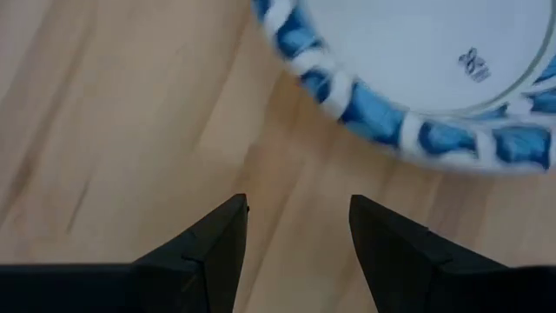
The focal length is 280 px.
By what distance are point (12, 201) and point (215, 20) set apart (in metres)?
0.123

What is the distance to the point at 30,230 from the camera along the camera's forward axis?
0.123 metres

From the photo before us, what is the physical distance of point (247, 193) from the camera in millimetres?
129

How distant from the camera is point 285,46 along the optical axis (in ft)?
0.322

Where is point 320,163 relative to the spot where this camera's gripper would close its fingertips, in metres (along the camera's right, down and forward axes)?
(0.009, -0.017, 0.023)

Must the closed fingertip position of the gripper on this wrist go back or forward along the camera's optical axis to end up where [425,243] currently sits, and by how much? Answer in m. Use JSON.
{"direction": "back", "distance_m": 0.041}

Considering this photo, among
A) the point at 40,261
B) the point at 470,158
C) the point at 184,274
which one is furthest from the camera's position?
the point at 40,261

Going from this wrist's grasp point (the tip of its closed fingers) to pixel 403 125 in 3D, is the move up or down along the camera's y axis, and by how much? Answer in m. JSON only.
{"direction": "up", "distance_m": 0.030}

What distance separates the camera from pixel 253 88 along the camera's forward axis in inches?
5.27

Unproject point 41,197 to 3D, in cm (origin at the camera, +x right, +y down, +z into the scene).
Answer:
(-10.7, 1.7, 12.4)

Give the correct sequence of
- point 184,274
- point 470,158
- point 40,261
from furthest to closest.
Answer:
point 40,261, point 470,158, point 184,274

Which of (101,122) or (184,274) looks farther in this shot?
(101,122)

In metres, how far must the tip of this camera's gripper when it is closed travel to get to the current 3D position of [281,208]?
0.022

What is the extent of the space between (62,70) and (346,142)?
13.7cm

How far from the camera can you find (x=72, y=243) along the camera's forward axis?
0.123 meters

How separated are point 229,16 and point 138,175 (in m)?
0.087

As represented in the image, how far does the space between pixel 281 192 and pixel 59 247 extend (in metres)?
0.101

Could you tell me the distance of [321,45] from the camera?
0.334ft

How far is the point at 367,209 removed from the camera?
0.297ft

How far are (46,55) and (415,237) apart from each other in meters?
0.170

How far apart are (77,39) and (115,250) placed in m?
0.100

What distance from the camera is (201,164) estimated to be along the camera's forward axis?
129mm

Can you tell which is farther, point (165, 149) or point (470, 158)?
point (165, 149)

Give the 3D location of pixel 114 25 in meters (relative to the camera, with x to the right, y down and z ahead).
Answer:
(-0.080, -0.064, 0.133)

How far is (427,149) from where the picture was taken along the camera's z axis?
95 millimetres

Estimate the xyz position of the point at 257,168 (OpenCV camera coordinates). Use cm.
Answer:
(-1.0, 0.4, 13.0)

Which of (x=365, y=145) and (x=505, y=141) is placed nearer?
(x=505, y=141)
